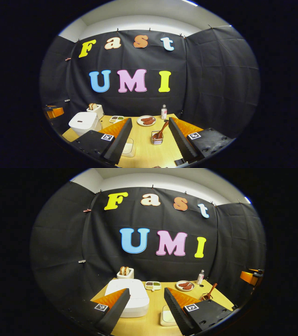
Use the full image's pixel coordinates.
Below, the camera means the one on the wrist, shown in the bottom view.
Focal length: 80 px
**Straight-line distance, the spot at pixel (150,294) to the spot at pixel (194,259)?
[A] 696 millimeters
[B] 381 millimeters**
A

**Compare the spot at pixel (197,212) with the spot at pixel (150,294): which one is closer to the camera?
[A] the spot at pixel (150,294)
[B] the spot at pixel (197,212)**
A

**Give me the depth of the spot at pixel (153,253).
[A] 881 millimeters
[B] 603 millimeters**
A

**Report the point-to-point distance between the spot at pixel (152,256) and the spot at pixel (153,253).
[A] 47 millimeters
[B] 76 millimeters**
A

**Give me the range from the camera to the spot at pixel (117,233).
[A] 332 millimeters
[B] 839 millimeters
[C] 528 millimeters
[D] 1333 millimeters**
B

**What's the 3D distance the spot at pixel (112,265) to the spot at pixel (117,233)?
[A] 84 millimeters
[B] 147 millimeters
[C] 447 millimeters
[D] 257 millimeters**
C

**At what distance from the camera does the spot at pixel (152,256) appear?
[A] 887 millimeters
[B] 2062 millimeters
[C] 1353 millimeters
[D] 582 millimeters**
A

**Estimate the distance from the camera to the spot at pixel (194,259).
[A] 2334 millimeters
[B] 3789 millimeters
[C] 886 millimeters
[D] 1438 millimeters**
C

